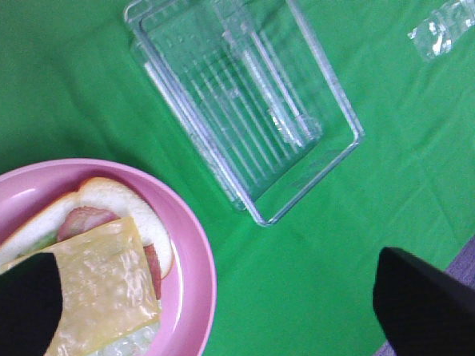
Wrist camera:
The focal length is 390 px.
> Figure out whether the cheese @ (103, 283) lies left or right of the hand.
Left, as far as I can tell.
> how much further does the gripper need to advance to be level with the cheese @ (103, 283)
It's 13.2 cm.
